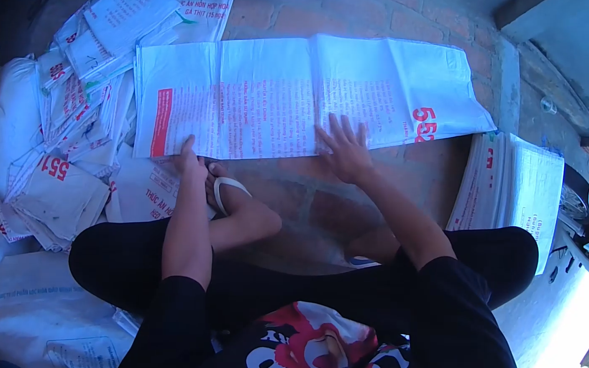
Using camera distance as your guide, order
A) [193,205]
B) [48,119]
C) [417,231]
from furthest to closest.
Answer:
1. [48,119]
2. [193,205]
3. [417,231]

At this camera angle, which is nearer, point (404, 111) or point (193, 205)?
point (193, 205)

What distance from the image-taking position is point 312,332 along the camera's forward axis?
0.373m

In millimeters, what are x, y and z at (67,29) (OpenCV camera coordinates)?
(-888, -589, 560)

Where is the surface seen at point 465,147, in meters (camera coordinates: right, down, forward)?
(0.543, -0.102, 0.673)

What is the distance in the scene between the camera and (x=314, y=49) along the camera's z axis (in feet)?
2.061

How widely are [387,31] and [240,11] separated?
459 millimetres

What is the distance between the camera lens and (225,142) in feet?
2.158

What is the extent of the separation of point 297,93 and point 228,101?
18.2 centimetres

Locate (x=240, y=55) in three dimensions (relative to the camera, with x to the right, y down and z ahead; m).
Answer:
(-0.146, -0.352, 0.631)

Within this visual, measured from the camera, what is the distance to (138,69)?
0.577 metres

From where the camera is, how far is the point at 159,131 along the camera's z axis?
621 mm

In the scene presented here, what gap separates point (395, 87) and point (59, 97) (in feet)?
3.431

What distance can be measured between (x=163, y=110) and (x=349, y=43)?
56.0 cm

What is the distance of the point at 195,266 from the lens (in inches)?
13.91

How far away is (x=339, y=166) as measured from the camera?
1.934ft

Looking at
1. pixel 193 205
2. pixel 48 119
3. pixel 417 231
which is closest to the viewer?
pixel 417 231

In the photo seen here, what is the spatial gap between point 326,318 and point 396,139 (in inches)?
18.18

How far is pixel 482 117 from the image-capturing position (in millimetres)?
584

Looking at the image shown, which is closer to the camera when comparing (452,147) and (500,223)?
(500,223)

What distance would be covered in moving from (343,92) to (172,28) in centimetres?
54.8

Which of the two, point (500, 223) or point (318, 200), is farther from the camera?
point (318, 200)

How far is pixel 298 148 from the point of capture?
2.158ft
